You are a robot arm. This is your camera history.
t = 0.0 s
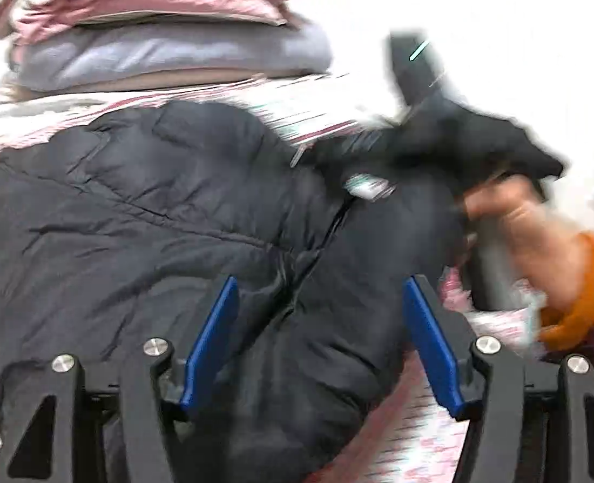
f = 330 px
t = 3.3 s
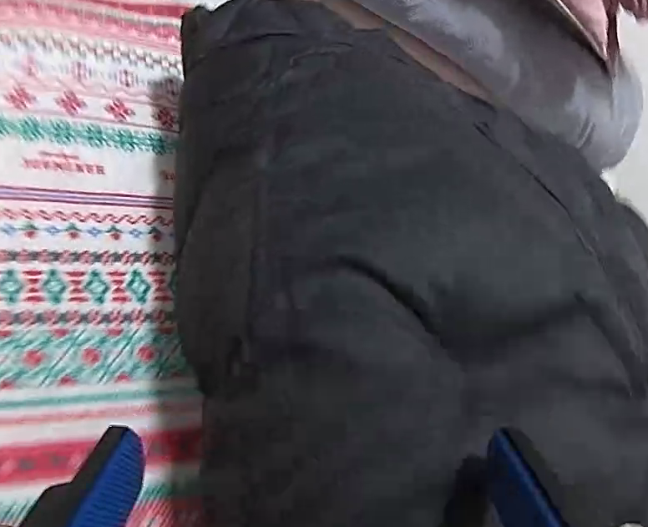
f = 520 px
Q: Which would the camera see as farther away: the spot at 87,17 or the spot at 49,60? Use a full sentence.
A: Of the spot at 87,17 and the spot at 49,60, the more distant from the viewpoint is the spot at 87,17.
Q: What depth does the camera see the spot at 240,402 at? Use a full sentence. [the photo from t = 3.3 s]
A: The camera sees the spot at 240,402 at a depth of 125 millimetres.
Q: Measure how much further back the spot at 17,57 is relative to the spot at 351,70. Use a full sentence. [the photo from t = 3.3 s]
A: The camera's distance to the spot at 17,57 is greater than its distance to the spot at 351,70 by 41 millimetres.
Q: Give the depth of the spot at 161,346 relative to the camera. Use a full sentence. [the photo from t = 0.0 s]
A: The depth of the spot at 161,346 is 82 millimetres.
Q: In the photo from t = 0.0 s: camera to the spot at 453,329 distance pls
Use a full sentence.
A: The depth of the spot at 453,329 is 86 millimetres.
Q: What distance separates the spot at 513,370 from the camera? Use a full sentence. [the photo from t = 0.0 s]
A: By my estimate, the spot at 513,370 is 66 millimetres from the camera.
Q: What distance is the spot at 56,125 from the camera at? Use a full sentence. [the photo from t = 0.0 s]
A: The spot at 56,125 has a depth from the camera of 448 millimetres.
